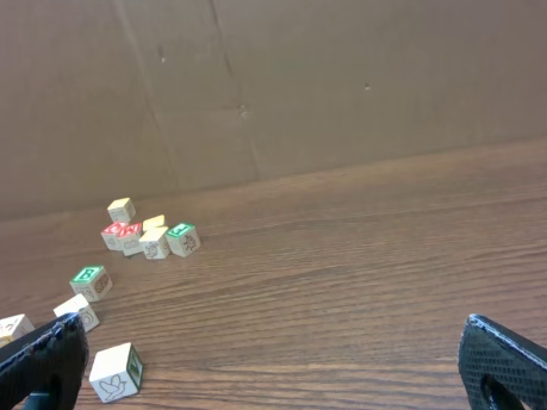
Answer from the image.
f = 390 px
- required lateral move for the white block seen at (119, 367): left
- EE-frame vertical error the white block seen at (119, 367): 7.2 inches down
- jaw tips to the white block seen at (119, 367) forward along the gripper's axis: 5.9 inches
